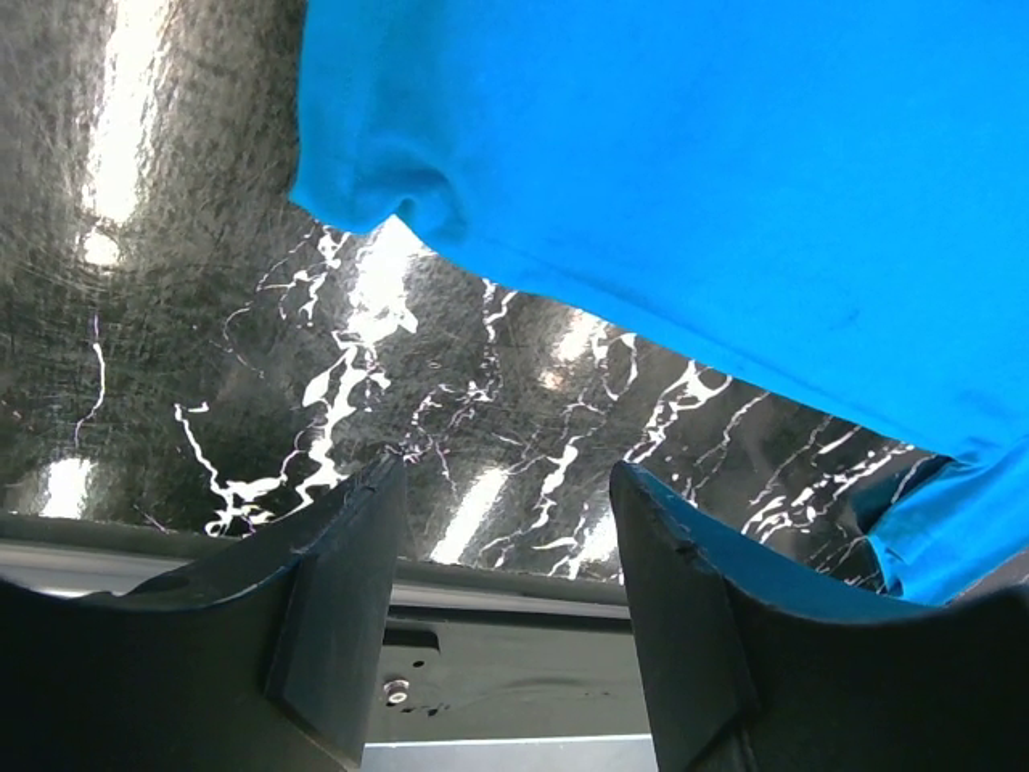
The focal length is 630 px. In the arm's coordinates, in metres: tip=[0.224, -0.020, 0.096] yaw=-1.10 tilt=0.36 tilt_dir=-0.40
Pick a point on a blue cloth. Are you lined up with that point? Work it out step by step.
Blue cloth: at (780, 188)
Going straight down, the gripper lands at: (442, 301)
Error right in the image ≈ 0.121 m
Error up in the image ≈ 0.031 m
Image right, in the arm's axes = (cos(yaw), sin(yaw)) = (cos(-1.10), sin(-1.10)) = (0.454, -0.891)
Image up, in the arm's axes = (-sin(yaw), cos(yaw)) = (0.891, 0.454)
Move = error right × image right + error up × image up = 0.121 × (0.454, -0.891) + 0.031 × (0.891, 0.454) = (0.083, -0.094) m
Goal = tip + move = (0.224, -0.020) + (0.083, -0.094) = (0.307, -0.114) m
Length of the move = √(0.083² + (-0.094)²) = 0.125 m
Lined up (within 0.02 m)? 0.125 ≥ 0.02, so no
